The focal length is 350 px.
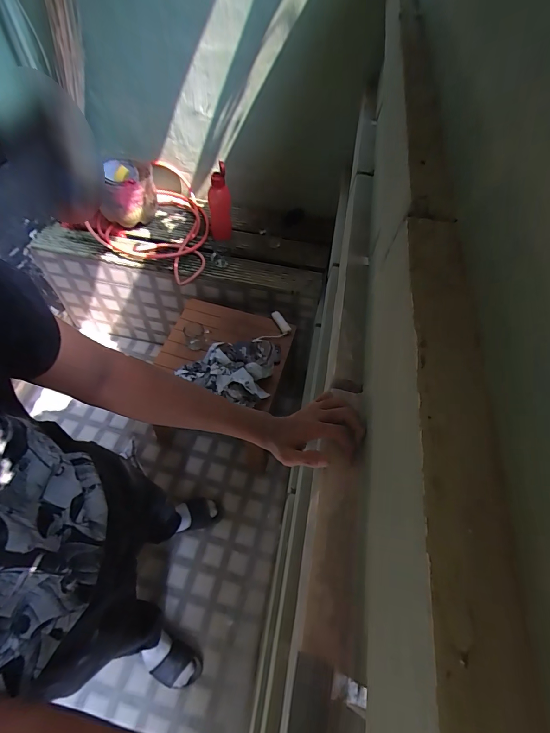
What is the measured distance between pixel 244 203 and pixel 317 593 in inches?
61.01

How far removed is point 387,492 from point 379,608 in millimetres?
116

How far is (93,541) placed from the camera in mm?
425

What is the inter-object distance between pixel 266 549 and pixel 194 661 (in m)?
0.407

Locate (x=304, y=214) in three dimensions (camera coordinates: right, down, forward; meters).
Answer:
(0.131, -0.666, 1.557)

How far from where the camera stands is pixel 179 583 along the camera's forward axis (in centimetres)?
129.3

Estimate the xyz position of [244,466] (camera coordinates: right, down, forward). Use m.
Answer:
(-0.128, 0.424, 1.500)

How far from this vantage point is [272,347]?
1194 millimetres

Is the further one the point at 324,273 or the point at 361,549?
the point at 324,273

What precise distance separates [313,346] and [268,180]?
722 mm

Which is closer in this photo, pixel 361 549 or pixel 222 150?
pixel 361 549

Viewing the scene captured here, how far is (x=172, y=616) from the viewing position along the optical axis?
1.244 metres

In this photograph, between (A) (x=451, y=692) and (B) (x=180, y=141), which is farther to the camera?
(B) (x=180, y=141)

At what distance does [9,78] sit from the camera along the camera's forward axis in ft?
3.930

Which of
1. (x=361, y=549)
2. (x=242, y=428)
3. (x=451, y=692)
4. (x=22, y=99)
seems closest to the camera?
(x=451, y=692)

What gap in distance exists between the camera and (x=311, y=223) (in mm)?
1567

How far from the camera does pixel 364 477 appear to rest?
429 mm

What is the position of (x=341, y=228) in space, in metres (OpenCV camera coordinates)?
(0.220, -0.460, 1.184)

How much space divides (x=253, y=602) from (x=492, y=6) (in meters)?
1.562

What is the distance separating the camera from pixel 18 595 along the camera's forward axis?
1.138ft

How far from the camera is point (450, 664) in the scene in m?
0.127

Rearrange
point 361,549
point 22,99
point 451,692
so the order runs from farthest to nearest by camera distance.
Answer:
point 22,99
point 361,549
point 451,692

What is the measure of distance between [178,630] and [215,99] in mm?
1817
